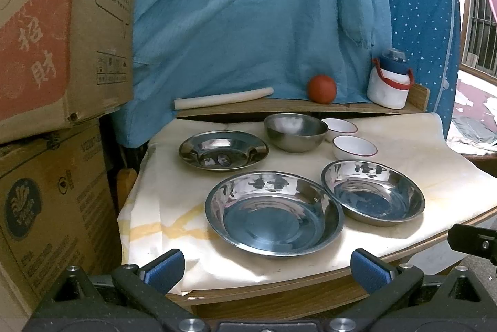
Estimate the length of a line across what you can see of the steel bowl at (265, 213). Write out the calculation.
Physical size ~ 15.2 cm
Opposite edges: (205, 207), (343, 220)
Size in pixels = sqrt((343 - 205)**2 + (220 - 207)**2) = 139 px
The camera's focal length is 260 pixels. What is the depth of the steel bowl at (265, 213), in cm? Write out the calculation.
Depth = focal length * physical size / size in pixels = 260 * 15.2 / 139 = 28.4 cm
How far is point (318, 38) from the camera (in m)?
0.530
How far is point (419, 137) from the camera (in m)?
0.605
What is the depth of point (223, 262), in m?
0.210
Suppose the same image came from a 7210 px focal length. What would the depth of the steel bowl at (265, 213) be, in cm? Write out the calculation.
Depth = focal length * physical size / size in pixels = 7210 * 15.2 / 139 = 788.4 cm
